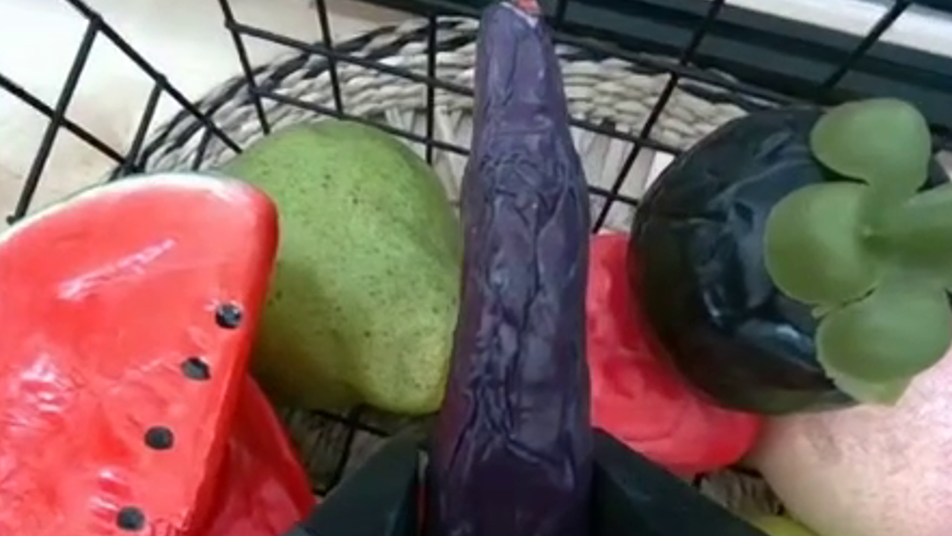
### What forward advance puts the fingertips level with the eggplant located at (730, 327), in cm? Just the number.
2.8

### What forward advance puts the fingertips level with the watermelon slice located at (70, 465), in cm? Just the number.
1.4

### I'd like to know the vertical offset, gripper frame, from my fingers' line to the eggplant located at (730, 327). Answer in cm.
1.2 up

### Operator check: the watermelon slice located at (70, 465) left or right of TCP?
left

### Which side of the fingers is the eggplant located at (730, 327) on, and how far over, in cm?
4.8 to the right

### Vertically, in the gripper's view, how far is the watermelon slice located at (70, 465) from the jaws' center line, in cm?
0.9 down

